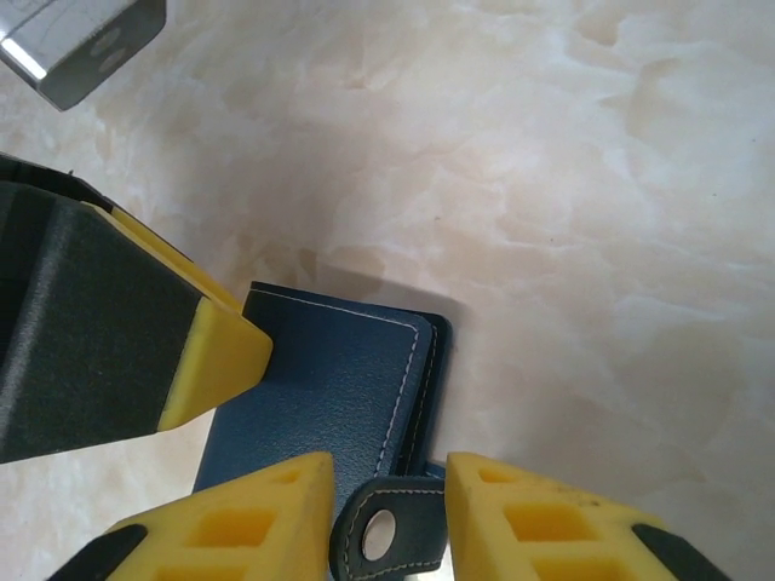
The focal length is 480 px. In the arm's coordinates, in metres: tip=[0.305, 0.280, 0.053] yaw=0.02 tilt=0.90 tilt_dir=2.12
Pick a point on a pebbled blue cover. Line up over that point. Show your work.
Pebbled blue cover: pixel (351, 386)
Where the gripper would land: (473, 465)
Gap right in the picture ≈ -0.030 m
Gap up in the picture ≈ 0.022 m
Picture right, in the arm's axes = (cos(yaw), sin(yaw)) = (cos(0.02), sin(0.02)) = (1.000, 0.020)
Picture up, in the arm's axes = (-sin(yaw), cos(yaw)) = (-0.020, 1.000)
Move = gap right × picture right + gap up × picture up = -0.030 × (1.000, 0.020) + 0.022 × (-0.020, 1.000) = (-0.030, 0.021) m
New position = tip + move = (0.305, 0.280) + (-0.030, 0.021) = (0.275, 0.301) m
Length of the move = √((-0.030)² + 0.021²) = 0.037 m
Lined up before the move (within 0.02 m)? 0.037 ≥ 0.02, so no
